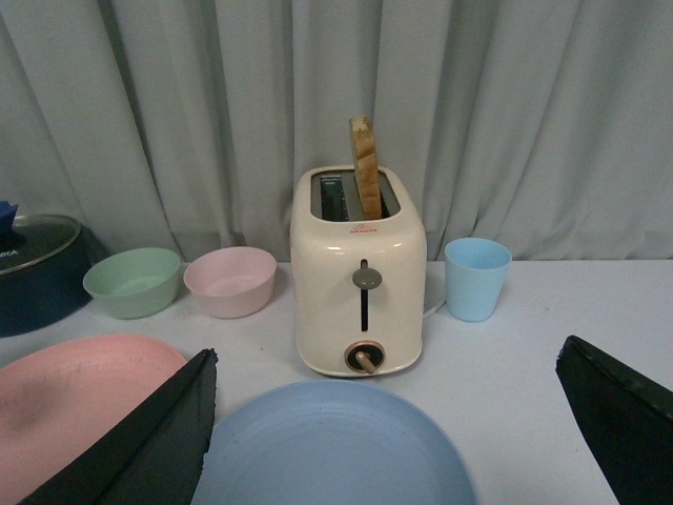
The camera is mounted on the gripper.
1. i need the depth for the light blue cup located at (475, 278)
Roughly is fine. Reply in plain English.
The light blue cup located at (475, 278) lies at roughly 47 cm from the camera.
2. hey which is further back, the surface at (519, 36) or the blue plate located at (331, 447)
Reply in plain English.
Out of the surface at (519, 36) and the blue plate located at (331, 447), the one further from the camera is the surface at (519, 36).
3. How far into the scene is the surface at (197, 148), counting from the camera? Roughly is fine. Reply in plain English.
The surface at (197, 148) sits 51 cm from the camera.
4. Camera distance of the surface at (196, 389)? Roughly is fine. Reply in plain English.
The range from the camera to the surface at (196, 389) is 9 cm.
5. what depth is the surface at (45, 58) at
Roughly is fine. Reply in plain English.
The depth of the surface at (45, 58) is 46 cm.
